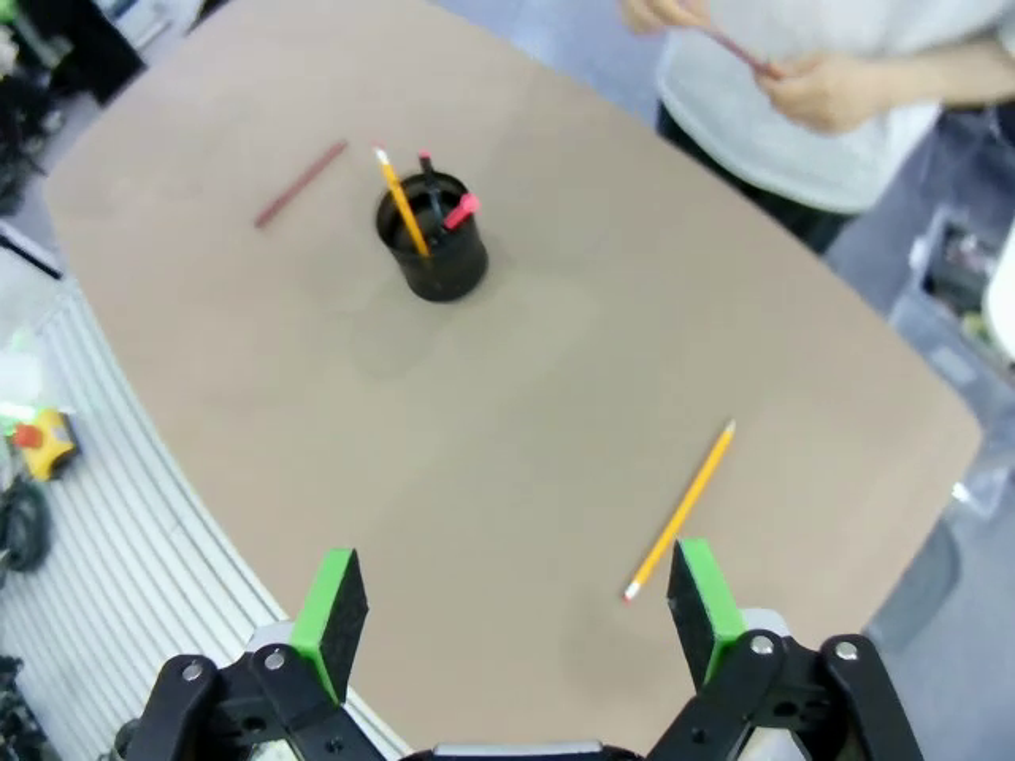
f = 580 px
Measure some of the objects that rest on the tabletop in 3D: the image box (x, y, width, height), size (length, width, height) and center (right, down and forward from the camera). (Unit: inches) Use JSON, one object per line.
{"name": "black pencil cup", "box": [376, 173, 112, 130], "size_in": [3.6, 3.1, 3.6], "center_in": [-2.5, -4.9, 19.9]}

